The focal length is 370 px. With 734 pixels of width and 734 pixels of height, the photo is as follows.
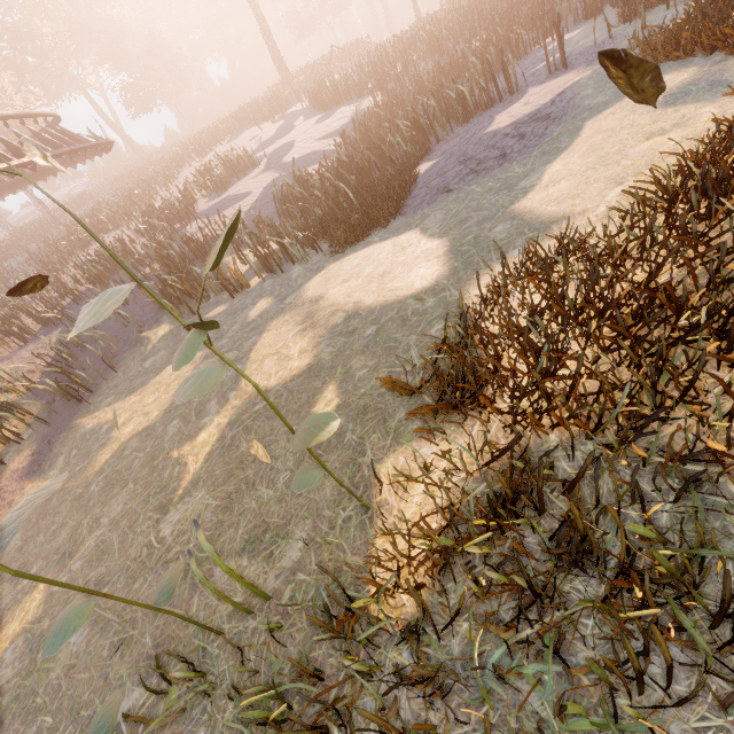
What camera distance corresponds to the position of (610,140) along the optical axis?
18.0 ft

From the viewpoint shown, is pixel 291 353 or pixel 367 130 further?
pixel 367 130

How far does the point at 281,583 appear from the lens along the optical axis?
9.74 feet

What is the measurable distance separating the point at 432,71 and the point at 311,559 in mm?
19961

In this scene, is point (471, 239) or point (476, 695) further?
point (471, 239)

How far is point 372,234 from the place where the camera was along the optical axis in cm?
827

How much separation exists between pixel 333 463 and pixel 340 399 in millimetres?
916

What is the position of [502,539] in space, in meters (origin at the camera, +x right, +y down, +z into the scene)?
(0.87, 1.10, 2.35)

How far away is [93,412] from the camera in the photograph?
9359 millimetres

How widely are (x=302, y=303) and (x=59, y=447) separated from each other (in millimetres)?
6990

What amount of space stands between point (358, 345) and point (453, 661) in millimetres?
3603

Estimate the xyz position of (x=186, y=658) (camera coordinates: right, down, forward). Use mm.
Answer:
(-1397, 2257, 2838)

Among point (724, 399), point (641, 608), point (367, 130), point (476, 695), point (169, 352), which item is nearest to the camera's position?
point (641, 608)

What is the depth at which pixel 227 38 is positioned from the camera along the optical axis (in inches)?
2731

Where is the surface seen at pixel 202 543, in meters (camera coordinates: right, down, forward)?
(-1.19, 1.27, 2.65)

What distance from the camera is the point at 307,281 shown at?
27.1 feet

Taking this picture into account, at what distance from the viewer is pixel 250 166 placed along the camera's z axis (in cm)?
2002

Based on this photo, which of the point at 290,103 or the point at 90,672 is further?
the point at 290,103

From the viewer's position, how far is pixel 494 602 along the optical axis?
84.0 inches

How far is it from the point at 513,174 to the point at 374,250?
280cm

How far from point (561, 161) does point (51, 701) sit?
9.10 meters

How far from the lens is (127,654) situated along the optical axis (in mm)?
3285

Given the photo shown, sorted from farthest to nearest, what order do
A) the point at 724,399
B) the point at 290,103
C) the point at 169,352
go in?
the point at 290,103 > the point at 169,352 > the point at 724,399
